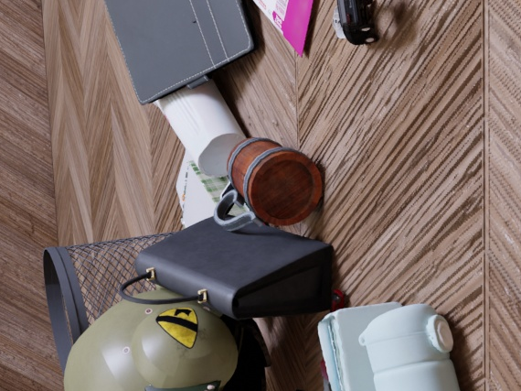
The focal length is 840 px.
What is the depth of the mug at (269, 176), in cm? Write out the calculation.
Endpoints: (227, 177), (323, 177)
Real span ≈ 10.5 cm
Apparent span = 323 − 227 = 96 px
Distance from the camera = focal length × real span / apparent span = 840 × 10.5 / 96 = 91.9 cm
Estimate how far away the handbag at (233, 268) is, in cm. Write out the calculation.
Endpoints: (137, 256), (332, 284)
Real span ≈ 20.8 cm
Apparent span = √((332 − 137)² + (284 − 256)²) = 197 px
Distance from the camera = focal length × real span / apparent span = 840 × 20.8 / 197 = 88.7 cm
